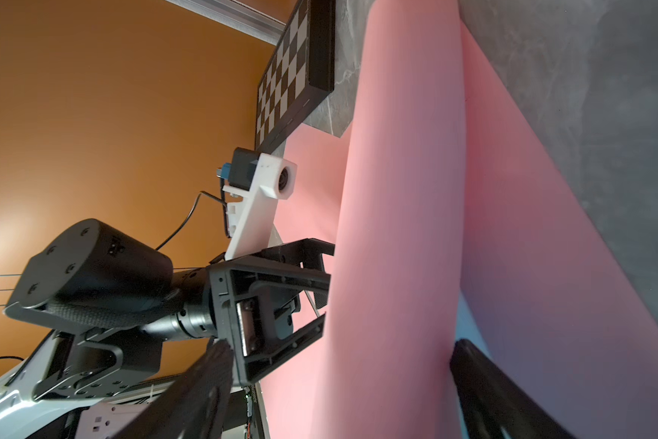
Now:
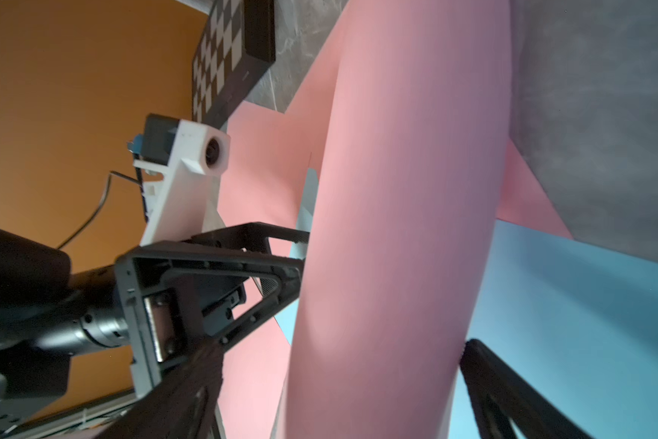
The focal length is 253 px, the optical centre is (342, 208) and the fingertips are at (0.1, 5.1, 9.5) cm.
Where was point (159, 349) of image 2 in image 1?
[245, 346]
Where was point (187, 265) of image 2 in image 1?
[268, 279]
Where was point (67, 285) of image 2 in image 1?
[170, 284]
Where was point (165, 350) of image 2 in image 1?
[249, 347]
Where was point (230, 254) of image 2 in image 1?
[300, 271]
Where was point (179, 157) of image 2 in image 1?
[258, 185]
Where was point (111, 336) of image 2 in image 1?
[197, 329]
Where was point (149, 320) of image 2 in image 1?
[239, 321]
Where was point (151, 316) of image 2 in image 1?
[240, 318]
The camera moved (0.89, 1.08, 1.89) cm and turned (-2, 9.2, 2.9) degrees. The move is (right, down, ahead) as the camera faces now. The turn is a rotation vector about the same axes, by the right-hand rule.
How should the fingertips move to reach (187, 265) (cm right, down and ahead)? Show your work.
Match in image 1: (268, 279)
Lens distortion: small
Without the rotation = (268, 279) rotated by (2, -9.2, -2.9) degrees = (226, 278)
Parallax in x = 226 − 187 = 39 px
Pixels from centre = 226 − 342 = -116 px
Depth = (focal length × move right − pixels from centre × move ahead) ÷ parallax = (253 × 0.89 − (-116) × 1.89) ÷ 39 = (225.17 − (-219.24)) ÷ 39 = 444.41 ÷ 39 = 11.4 cm
Right of the camera ≈ -7.0 cm
Down from the camera ≈ 2.4 cm
From the fingertips = (right, down, depth) − fingertips = (-7.0, 2.4, 11.4) − (0.1, 5.1, 9.5) = (-7.1, -2.7, 1.9) cm
If I closed now, would that point be between the fingertips? no
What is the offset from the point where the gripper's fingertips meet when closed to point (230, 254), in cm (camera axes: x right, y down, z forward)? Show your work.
Match in image 1: (300, 271)
Lens distortion: small
Without the rotation = (300, 271) rotated by (2, -9.2, -2.9) degrees = (260, 267)
Parallax in x = 260 − 230 = 30 px
Pixels from centre = 260 − 342 = -82 px
Depth = (focal length × move right − pixels from centre × move ahead) ÷ parallax = (253 × 0.89 − (-82) × 1.89) ÷ 30 = (225.17 − (-154.98)) ÷ 30 = 380.15 ÷ 30 = 12.7 cm
Right of the camera ≈ -5.6 cm
Down from the camera ≈ 2.1 cm
From the fingertips = (right, down, depth) − fingertips = (-5.6, 2.1, 12.7) − (0.1, 5.1, 9.5) = (-5.7, -3.0, 3.2) cm
If I closed now, would that point be between the fingertips? no
